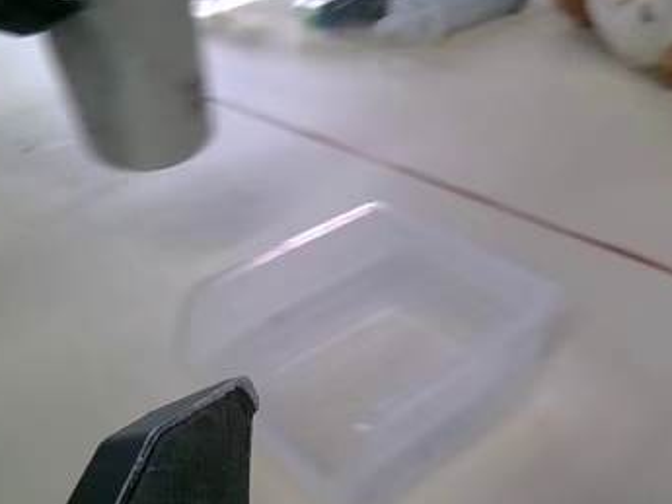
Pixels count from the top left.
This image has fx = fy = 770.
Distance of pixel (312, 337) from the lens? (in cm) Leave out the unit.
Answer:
27.7
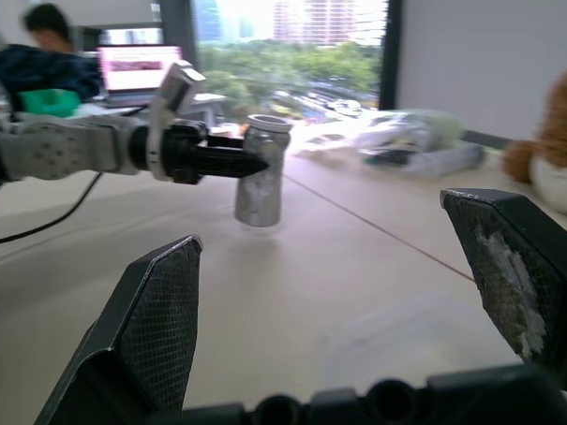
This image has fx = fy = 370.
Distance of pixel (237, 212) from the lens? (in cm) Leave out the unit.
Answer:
40.1
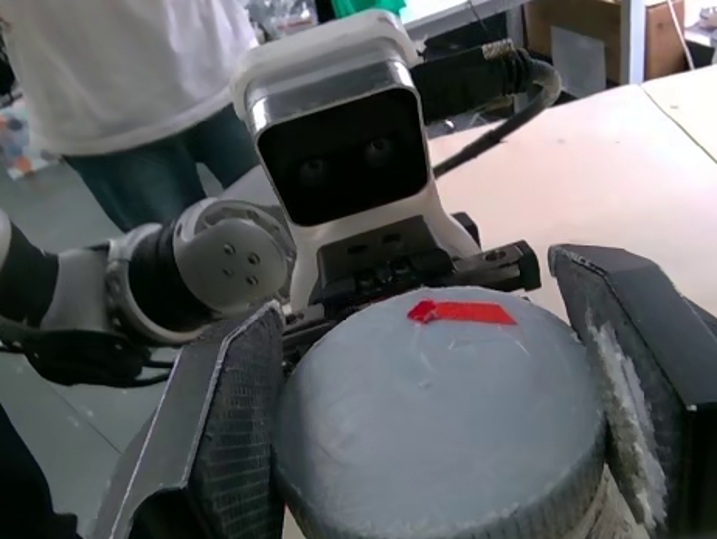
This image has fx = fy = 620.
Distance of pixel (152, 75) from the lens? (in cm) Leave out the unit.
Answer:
94.8
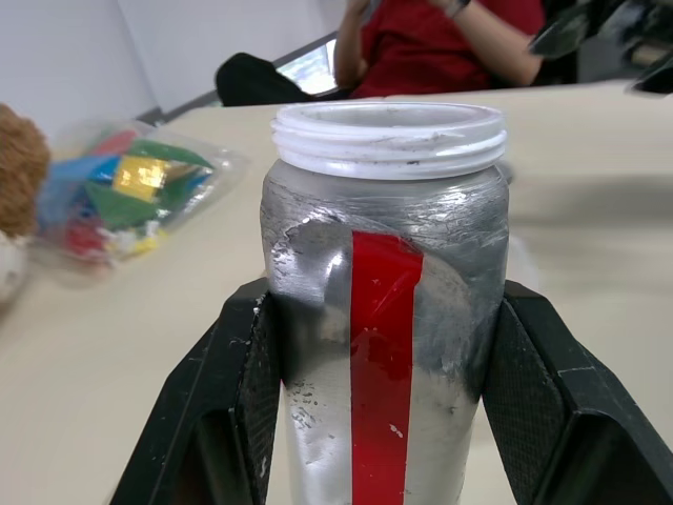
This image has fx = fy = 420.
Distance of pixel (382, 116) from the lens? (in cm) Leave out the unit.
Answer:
7.9
